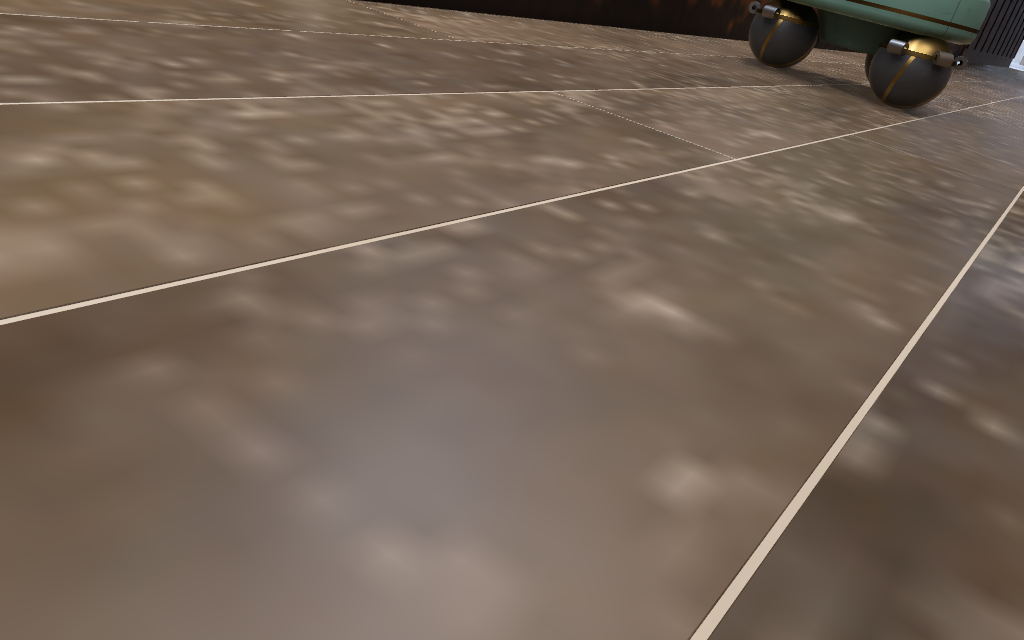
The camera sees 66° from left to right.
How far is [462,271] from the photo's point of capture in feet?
1.298

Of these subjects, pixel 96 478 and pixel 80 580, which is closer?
pixel 80 580

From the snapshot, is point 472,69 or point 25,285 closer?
point 25,285

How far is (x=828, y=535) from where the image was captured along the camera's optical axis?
26.8 centimetres

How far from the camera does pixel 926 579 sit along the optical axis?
259 mm

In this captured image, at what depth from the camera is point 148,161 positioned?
431mm

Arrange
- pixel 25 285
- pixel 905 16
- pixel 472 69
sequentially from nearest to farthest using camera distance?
pixel 25 285 → pixel 472 69 → pixel 905 16

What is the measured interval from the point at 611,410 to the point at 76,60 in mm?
501

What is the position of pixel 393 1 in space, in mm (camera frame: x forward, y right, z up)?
(1313, -198, 531)

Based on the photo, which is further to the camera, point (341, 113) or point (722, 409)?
point (341, 113)

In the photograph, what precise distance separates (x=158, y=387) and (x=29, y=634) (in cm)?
9.8

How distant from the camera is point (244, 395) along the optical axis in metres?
0.263

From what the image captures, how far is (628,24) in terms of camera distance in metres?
1.958

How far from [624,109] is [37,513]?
0.819 metres

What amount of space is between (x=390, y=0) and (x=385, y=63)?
54.0cm

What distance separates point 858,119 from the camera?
1.365 metres

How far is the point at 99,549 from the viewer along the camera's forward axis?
19.4 centimetres

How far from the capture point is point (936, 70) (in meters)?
1.614

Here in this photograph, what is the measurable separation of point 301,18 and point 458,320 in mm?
765

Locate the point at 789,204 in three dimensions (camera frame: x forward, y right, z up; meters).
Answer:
(0.685, 0.242, 0.101)

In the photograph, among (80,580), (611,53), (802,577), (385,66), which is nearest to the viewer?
(80,580)

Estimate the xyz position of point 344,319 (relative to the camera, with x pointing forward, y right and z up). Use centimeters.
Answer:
(32.5, -6.9, 0.0)

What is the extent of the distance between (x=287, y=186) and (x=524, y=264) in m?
0.143
